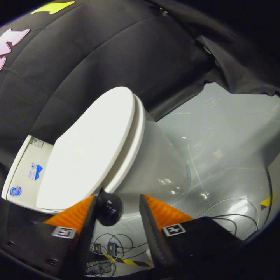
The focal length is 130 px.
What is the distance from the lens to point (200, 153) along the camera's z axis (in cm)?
49.0

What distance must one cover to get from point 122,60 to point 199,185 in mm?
705

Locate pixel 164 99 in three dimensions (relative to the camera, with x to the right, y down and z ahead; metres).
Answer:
(0.152, -0.274, 0.723)

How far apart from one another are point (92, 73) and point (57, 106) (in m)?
0.29

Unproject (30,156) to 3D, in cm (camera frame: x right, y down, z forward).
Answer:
(-42.9, 7.2, 36.4)

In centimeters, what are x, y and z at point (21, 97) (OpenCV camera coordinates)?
(-64.4, -29.6, 44.6)

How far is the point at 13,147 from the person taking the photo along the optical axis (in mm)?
624

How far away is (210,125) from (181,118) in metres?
0.17

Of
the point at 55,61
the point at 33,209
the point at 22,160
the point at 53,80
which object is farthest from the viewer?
the point at 53,80

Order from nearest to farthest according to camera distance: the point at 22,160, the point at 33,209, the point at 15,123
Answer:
the point at 33,209
the point at 22,160
the point at 15,123

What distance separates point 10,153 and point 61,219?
3.790 feet

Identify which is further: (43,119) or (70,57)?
(43,119)

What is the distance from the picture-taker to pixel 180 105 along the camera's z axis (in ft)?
2.33

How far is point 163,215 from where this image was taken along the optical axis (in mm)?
97

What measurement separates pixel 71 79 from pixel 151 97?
448 mm

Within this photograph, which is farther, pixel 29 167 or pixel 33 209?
pixel 29 167

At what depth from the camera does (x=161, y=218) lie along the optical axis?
0.304 ft

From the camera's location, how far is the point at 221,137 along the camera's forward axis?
46.4 cm

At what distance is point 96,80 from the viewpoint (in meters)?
0.55

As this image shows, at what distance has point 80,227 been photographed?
2.73 inches

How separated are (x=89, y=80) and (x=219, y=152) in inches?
27.22

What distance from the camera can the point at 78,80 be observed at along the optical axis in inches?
20.36

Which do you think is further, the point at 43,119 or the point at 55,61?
the point at 43,119
